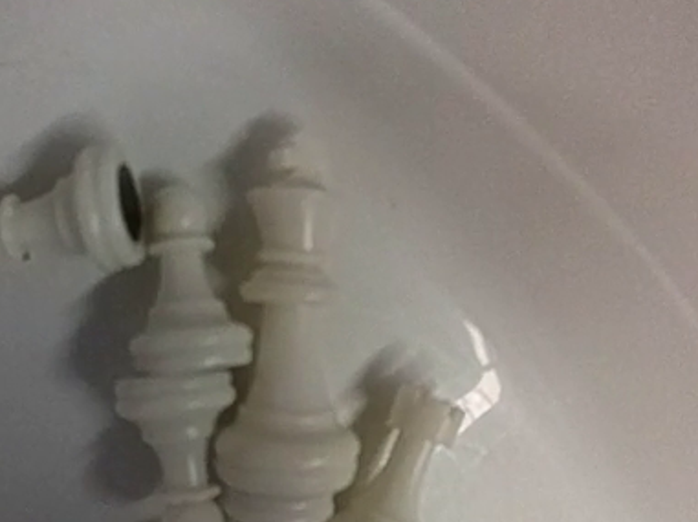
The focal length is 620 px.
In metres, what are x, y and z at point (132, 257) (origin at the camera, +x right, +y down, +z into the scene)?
(-0.028, -0.001, 0.076)

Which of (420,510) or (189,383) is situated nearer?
(189,383)

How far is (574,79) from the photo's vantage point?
3.97 inches

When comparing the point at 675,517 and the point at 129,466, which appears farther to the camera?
the point at 675,517

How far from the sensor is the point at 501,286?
3.77 inches

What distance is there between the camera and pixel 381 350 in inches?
3.60

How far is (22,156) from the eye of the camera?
0.243ft

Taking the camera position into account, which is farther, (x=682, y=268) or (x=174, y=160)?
(x=682, y=268)

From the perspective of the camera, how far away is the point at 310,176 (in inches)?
3.35

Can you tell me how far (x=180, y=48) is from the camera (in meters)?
0.079

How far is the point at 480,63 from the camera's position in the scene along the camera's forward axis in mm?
97

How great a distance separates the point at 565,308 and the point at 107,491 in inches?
3.12

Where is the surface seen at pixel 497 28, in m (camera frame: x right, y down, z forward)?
(0.025, -0.039, 0.097)

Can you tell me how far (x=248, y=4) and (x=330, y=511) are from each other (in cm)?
7.1

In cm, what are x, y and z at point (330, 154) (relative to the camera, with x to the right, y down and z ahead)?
(-0.2, -1.5, 8.6)

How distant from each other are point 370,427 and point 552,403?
34 millimetres

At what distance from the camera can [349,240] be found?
8.8cm

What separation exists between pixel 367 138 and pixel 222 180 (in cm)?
2.1

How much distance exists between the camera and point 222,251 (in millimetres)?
83

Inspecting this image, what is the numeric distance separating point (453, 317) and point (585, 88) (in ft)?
0.156

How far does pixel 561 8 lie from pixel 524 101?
0.76 inches
